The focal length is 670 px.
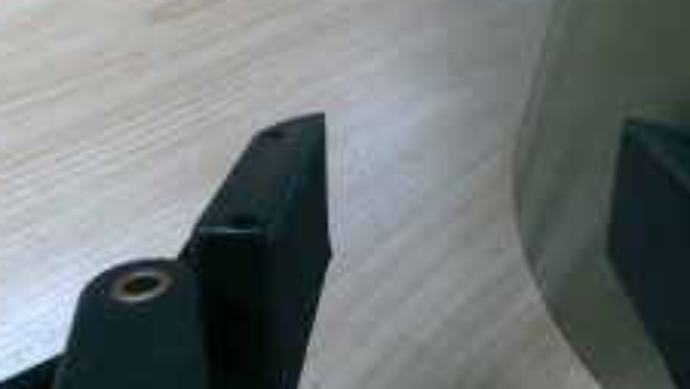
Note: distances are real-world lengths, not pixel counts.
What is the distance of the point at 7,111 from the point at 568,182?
0.155 metres

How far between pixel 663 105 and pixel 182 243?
0.412 ft

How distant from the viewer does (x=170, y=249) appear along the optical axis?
17.8 centimetres

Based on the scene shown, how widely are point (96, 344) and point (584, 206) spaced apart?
9.9 cm

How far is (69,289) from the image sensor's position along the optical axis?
172 millimetres

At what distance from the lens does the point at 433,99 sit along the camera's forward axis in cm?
20.2

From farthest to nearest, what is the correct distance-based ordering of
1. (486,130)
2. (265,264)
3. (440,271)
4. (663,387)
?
(486,130) → (440,271) → (663,387) → (265,264)

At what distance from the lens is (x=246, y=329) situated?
7.9 cm

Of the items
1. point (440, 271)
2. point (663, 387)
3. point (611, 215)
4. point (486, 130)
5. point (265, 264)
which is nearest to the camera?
point (265, 264)

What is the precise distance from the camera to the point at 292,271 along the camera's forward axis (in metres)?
0.086

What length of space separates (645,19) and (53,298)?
148 mm

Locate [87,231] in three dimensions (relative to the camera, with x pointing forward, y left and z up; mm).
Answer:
(180, 66, -9)

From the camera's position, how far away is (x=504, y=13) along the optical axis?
221 mm

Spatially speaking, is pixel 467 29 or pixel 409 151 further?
pixel 467 29

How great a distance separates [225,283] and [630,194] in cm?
5.9

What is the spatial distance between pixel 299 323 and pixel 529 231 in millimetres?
99

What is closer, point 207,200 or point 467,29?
point 207,200

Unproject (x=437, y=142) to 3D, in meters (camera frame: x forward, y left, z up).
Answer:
(0.195, -0.028, 0.016)

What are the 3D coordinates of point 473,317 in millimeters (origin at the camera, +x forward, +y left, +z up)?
(170, -33, -31)

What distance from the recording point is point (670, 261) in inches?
3.25

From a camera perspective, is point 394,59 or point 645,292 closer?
point 645,292

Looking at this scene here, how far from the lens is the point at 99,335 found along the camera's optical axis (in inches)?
2.61

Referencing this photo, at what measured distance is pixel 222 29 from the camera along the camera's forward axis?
21.4 cm
